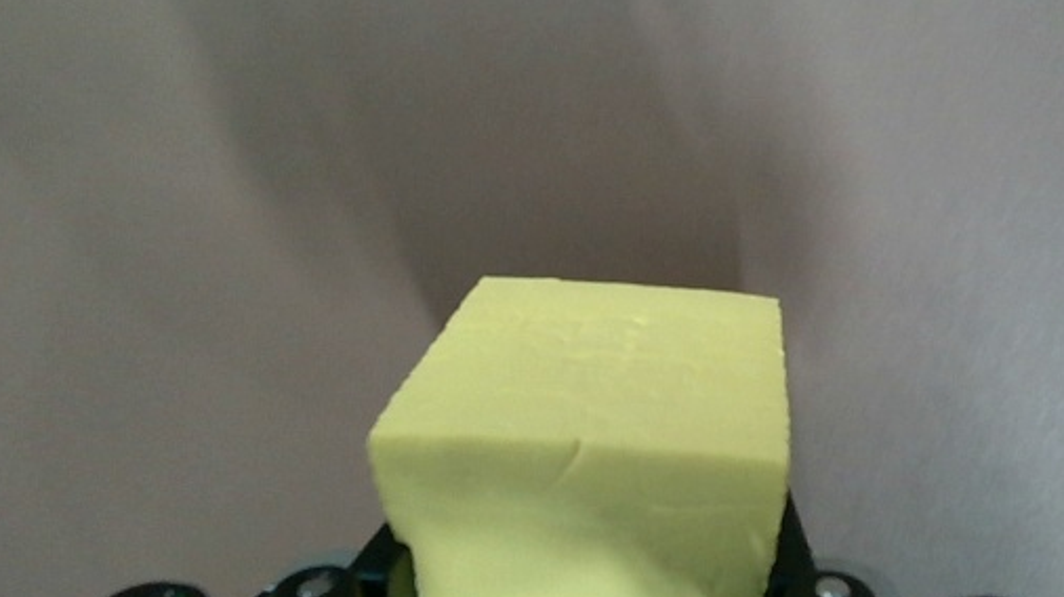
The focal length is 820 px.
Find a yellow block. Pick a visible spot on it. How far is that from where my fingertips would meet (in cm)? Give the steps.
Where the fingertips would meet: pixel (603, 539), depth ≈ 16.4 cm
Yellow block: pixel (579, 453), depth ≈ 11.5 cm
Forward = object depth - fingertip depth = 11.5 - 16.4 = -4.9 cm
Right of the fingertips ≈ 0.0 cm
Down from the fingertips ≈ -3.1 cm
Straight-line distance = √(forward² + right² + down²) = √((-4.9)² + 0.0² + (-3.1)²) = 5.8 cm
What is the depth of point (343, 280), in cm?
21.1
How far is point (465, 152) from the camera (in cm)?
19.7
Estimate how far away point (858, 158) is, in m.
0.18
